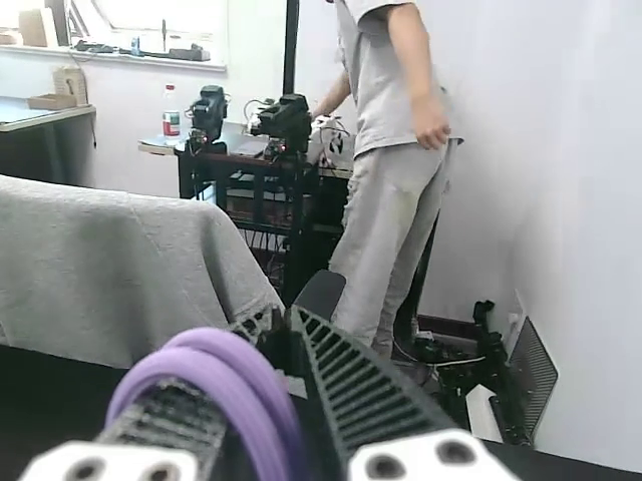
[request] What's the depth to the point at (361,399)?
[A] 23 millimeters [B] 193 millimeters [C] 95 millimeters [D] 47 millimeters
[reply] [C]
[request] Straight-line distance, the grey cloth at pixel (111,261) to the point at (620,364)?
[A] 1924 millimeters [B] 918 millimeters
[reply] [B]
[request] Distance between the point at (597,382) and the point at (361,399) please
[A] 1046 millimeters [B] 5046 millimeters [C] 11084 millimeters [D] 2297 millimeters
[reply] [A]
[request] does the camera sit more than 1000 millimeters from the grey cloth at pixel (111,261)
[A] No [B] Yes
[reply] [A]
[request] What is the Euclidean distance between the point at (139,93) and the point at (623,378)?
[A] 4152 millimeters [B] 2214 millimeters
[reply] [B]
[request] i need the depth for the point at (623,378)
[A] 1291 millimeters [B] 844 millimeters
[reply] [B]
